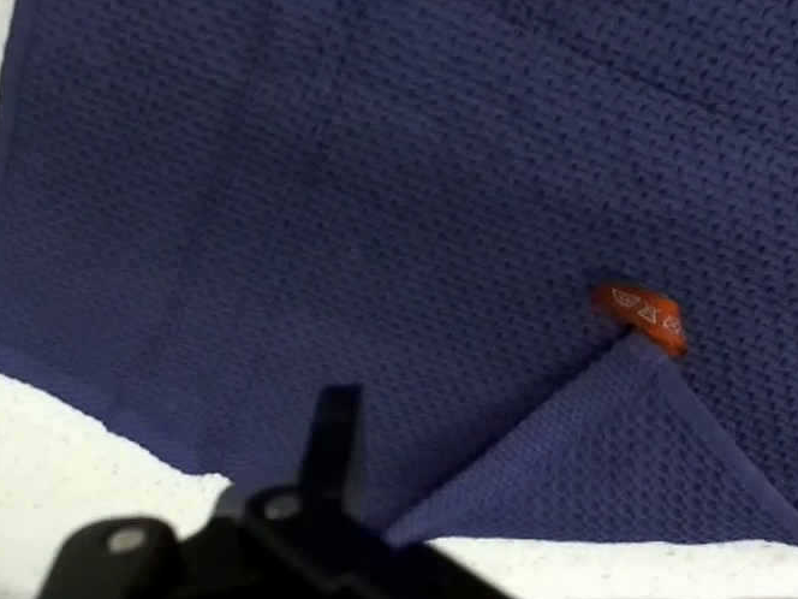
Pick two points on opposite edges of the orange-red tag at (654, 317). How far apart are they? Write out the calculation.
True size: about 3.4 cm
Endpoints: (602, 282), (687, 339)
Apparent size = sqrt((687 - 602)^2 + (339 - 282)^2) = 102 px
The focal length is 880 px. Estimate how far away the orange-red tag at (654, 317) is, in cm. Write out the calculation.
Depth = focal length * true size / apparent size = 880 * 3.4 / 102 = 29.3 cm
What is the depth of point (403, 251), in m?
0.29
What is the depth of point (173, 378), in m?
0.35
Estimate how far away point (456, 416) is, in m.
0.33
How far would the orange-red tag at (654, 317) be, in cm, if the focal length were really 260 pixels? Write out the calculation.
Depth = focal length * true size / apparent size = 260 * 3.4 / 102 = 8.7 cm
